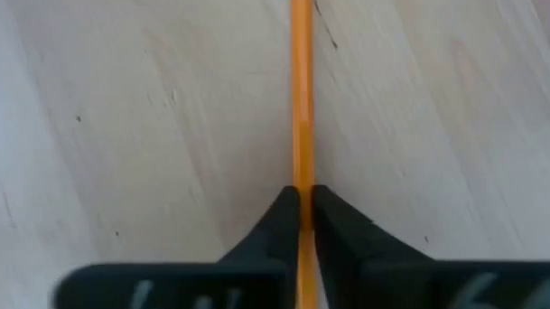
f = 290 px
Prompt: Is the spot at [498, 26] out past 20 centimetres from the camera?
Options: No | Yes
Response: No

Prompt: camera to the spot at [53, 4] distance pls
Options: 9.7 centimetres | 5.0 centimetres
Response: 9.7 centimetres

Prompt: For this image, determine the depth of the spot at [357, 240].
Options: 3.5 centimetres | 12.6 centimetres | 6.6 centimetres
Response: 6.6 centimetres

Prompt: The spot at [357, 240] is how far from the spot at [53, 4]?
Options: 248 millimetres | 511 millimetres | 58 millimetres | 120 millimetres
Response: 120 millimetres

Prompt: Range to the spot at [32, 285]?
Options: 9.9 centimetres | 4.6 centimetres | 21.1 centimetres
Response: 9.9 centimetres

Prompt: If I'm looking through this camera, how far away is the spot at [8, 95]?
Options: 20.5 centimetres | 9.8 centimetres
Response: 9.8 centimetres

